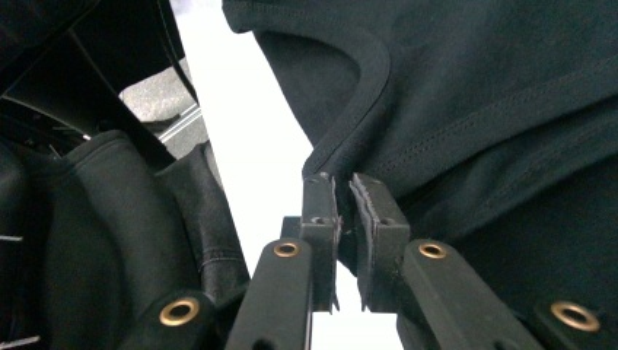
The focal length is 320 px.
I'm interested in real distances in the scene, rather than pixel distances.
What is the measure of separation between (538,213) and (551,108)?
0.036 m

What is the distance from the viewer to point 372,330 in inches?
4.93

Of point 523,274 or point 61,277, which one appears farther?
point 61,277

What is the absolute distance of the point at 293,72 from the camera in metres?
0.200

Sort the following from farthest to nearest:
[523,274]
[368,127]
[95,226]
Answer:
[95,226] → [368,127] → [523,274]

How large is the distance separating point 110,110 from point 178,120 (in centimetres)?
91.3

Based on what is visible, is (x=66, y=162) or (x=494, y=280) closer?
(x=494, y=280)

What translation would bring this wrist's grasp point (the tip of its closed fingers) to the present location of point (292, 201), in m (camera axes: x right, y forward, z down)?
(-0.018, 0.061, 0.008)

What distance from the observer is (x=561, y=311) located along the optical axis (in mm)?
52

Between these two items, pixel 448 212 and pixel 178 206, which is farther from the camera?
pixel 178 206

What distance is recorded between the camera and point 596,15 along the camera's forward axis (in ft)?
0.412

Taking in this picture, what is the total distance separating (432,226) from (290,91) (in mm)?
126

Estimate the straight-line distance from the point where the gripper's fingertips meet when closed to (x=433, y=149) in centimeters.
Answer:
4.0

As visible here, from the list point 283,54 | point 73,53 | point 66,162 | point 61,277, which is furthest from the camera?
point 73,53

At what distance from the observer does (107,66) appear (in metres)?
1.154

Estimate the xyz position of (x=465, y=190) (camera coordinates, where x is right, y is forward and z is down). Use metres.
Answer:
(0.053, 0.106, 0.005)

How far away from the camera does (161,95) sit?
4.621 ft

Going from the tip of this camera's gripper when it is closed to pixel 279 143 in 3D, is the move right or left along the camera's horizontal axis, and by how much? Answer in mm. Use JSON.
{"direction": "left", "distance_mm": 27}

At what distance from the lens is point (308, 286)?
59 mm

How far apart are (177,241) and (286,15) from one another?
0.654 ft

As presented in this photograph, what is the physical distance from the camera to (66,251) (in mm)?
243

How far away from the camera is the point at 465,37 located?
150 millimetres

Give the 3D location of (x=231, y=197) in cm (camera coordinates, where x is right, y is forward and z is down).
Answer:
(-4.8, 19.5, 1.4)

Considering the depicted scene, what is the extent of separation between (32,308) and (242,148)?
0.590 feet

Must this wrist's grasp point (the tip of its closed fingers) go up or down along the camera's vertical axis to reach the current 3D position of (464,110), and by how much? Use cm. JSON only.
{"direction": "up", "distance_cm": 3.2}

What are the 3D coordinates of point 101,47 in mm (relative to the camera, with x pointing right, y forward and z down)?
(-734, 1113, -452)
